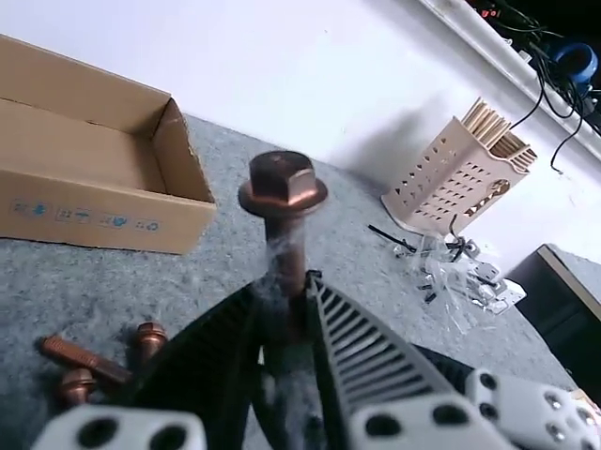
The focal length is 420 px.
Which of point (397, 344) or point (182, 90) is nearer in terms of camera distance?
point (397, 344)

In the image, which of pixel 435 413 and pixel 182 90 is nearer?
pixel 435 413

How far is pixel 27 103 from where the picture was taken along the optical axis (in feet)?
1.100

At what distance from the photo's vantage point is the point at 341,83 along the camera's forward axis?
0.562 meters

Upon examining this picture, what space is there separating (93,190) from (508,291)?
0.555m

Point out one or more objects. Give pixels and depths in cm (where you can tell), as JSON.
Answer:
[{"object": "copper bolt", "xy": [283, 187]}, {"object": "perforated beige holder", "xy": [455, 179], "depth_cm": 60.9}]

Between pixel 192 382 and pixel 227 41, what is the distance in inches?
17.26

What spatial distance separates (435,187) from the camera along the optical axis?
2.007 feet

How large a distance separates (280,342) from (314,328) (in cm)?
1.8

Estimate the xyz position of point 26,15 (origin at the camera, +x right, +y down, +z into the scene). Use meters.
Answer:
(-0.237, -0.180, 0.364)

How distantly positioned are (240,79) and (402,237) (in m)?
0.308

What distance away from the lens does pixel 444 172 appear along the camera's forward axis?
0.601m

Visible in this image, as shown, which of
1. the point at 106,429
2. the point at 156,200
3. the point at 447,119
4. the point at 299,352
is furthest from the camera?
the point at 447,119

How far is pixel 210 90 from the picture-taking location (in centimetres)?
49.0

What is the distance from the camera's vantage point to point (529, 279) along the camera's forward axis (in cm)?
111.5

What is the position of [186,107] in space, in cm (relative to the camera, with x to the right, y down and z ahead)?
(-13.3, -13.5, 49.3)

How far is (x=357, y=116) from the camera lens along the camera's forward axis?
0.612 m

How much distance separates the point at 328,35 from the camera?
50.5 cm
